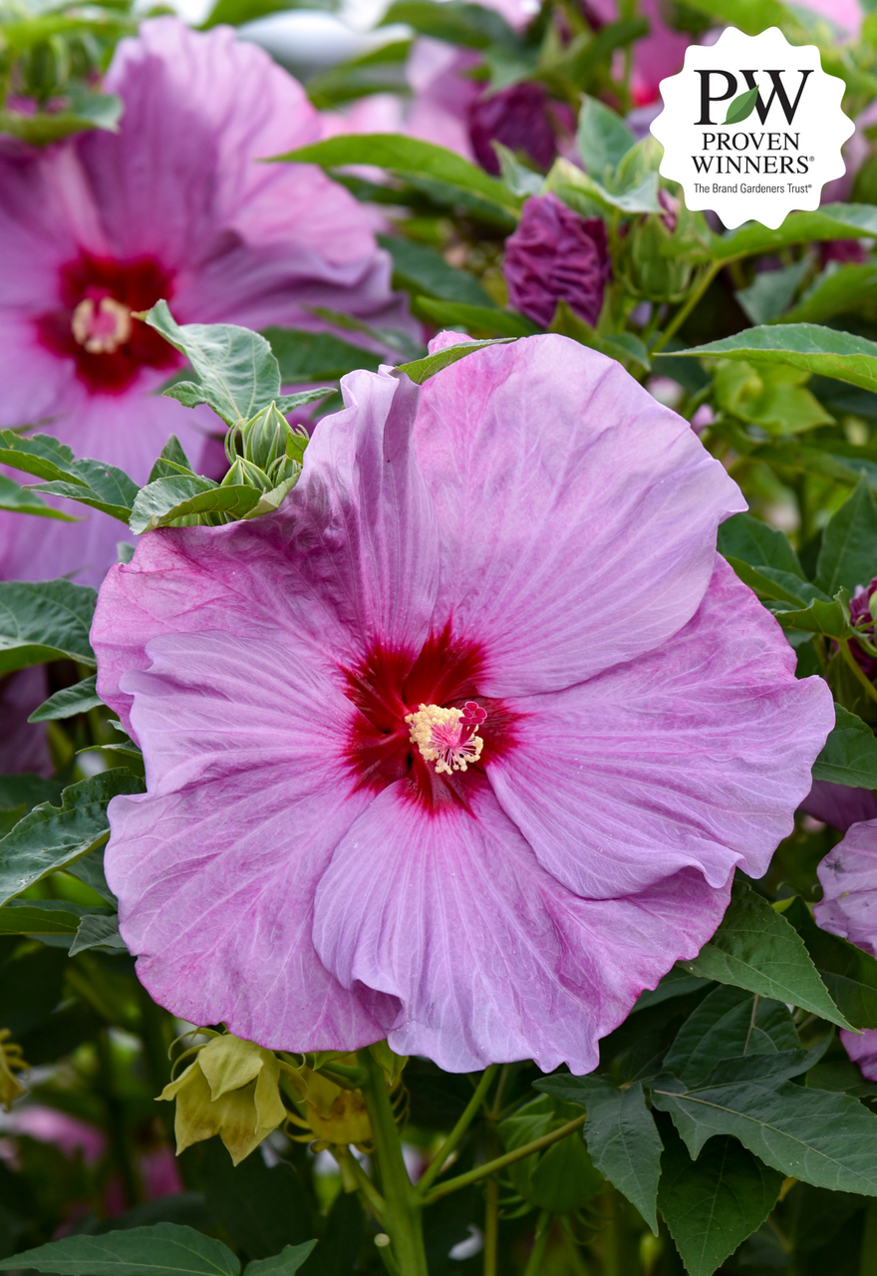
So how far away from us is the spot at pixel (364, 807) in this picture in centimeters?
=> 49.5
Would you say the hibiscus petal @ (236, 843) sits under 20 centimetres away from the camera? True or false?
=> false
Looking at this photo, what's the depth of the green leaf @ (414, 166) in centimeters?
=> 65.2
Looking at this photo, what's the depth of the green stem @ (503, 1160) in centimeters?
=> 52.4
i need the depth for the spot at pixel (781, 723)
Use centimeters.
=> 48.8
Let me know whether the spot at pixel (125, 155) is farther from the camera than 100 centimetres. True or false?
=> false
